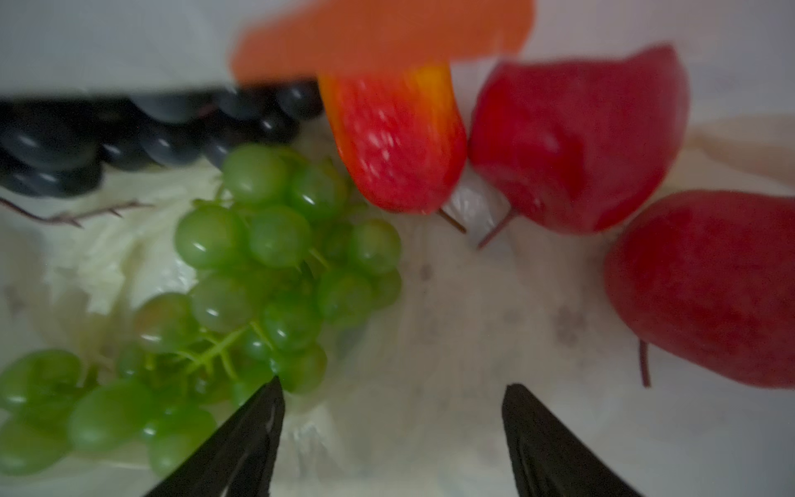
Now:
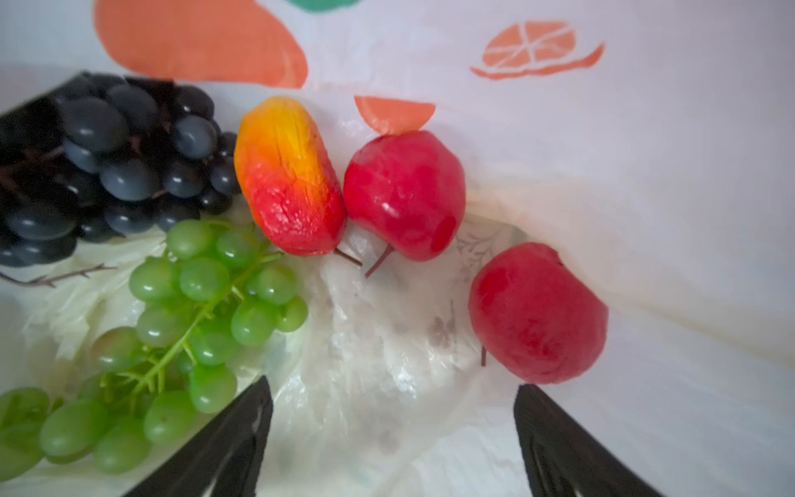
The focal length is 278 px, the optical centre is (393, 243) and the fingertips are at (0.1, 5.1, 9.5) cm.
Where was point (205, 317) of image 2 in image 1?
[279, 286]
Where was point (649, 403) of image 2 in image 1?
out of view
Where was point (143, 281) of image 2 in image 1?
[193, 237]
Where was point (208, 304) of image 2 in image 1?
[283, 270]
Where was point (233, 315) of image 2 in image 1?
[318, 286]
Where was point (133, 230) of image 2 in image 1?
[176, 159]
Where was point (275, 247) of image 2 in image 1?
[361, 197]
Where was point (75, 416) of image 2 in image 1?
[114, 405]
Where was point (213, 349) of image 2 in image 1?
[290, 330]
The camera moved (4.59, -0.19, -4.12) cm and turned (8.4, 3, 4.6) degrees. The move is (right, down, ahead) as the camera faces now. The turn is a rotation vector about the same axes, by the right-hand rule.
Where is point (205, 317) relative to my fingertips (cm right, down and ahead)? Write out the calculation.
In image 1: (279, 286)
Lens distortion: small
With the camera's turn undone = (279, 286) rotated by (-8.4, -3, -4.6) degrees = (263, 341)
Disparity in x = 263 − 205 = 58 px
Pixels from centre = 263 − 393 = -130 px
Depth = (focal length × move right − pixels from centre × move ahead) / disparity = (278 × 4.59 − (-130) × (-4.12)) / 58 = (1276.02 − 535.6) / 58 = 740.42 / 58 = 12.8 cm
Right of the camera ≈ -8.7 cm
Down from the camera ≈ 3.2 cm
From the fingertips = (right, down, depth) − fingertips = (-8.7, 3.2, 12.8) − (0.1, 5.1, 9.5) = (-8.8, -1.9, 3.3) cm
Between the fingers? no
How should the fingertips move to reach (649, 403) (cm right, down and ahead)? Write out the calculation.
In image 1: out of view, so can't triangulate
Depth ≈ 16.6 cm
Right of the camera ≈ 15.3 cm
Down from the camera ≈ 9.0 cm
From the fingertips = (right, down, depth) − fingertips = (15.3, 9.0, 16.6) − (0.1, 5.1, 9.5) = (15.2, 3.9, 7.1) cm
Between the fingers? no
